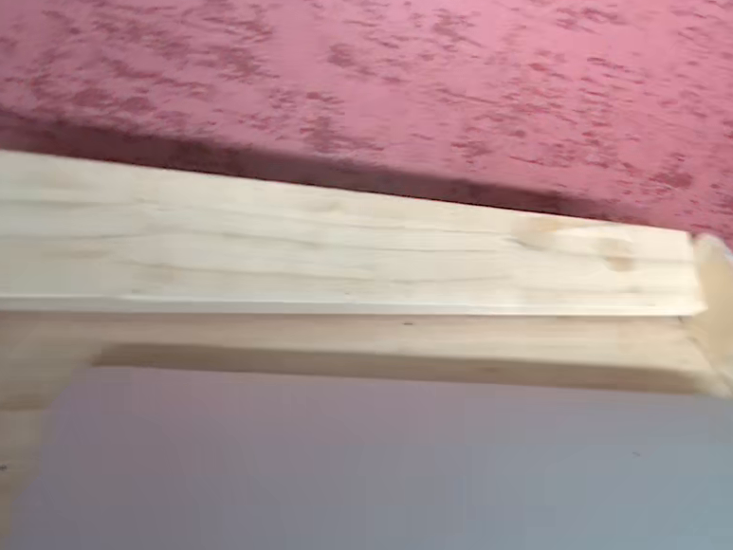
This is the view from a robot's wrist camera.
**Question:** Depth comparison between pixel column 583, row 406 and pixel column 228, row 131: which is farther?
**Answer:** pixel column 228, row 131

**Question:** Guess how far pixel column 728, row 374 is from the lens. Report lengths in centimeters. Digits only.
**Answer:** 33.3

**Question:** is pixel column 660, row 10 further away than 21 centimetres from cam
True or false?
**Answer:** True.

